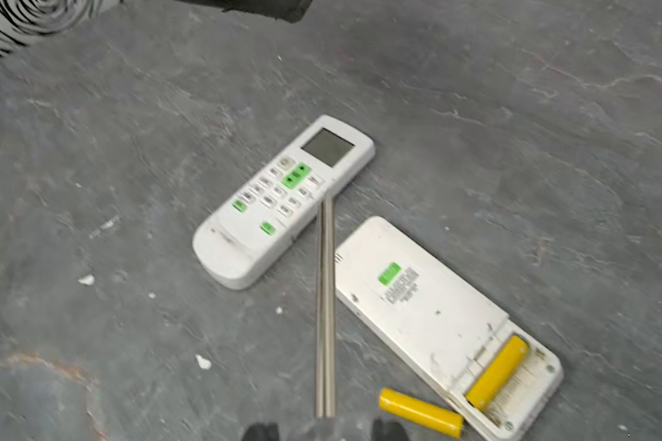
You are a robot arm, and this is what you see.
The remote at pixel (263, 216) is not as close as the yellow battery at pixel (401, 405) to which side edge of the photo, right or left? right
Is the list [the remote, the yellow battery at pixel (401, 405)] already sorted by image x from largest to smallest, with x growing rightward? no
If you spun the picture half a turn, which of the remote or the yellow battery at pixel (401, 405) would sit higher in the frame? the yellow battery
